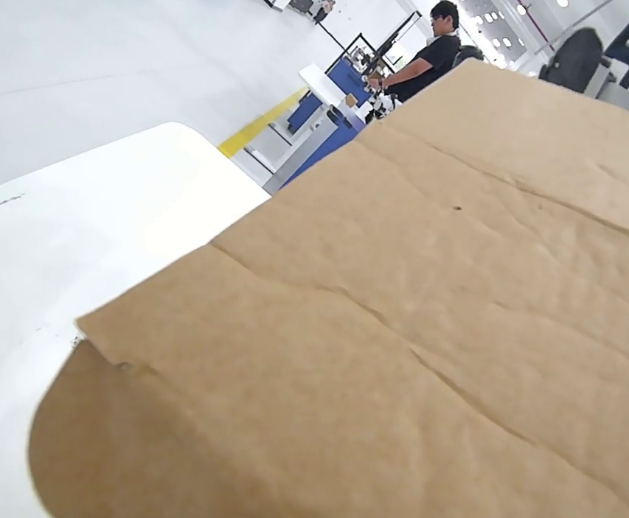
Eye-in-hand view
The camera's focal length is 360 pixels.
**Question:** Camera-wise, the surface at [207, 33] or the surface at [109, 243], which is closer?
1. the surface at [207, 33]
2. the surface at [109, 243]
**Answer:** 2

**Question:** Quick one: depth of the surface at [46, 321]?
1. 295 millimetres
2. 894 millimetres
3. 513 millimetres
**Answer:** 1

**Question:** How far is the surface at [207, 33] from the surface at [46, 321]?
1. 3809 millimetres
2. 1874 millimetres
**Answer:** 1

